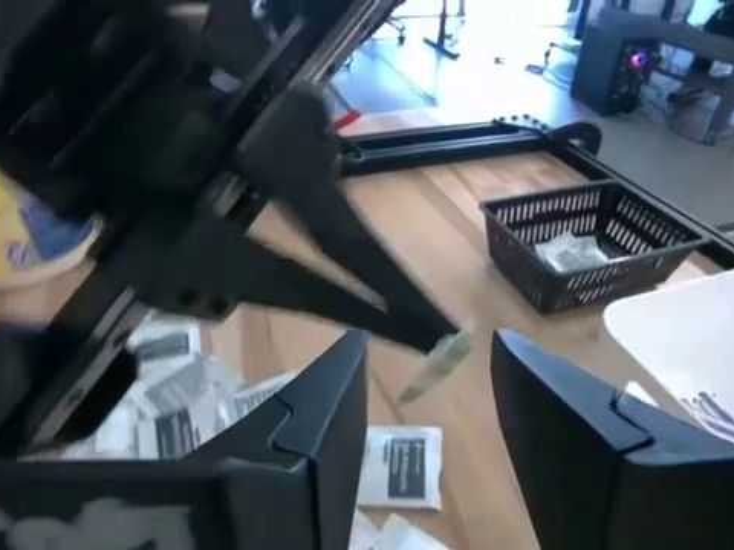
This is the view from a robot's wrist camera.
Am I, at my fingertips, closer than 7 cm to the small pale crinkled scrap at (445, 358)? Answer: yes
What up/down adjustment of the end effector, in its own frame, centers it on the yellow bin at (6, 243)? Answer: down 5.5 cm
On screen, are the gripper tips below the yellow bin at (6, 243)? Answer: yes
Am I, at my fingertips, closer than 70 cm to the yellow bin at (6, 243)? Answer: yes
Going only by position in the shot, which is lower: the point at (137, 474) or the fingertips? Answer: the point at (137, 474)
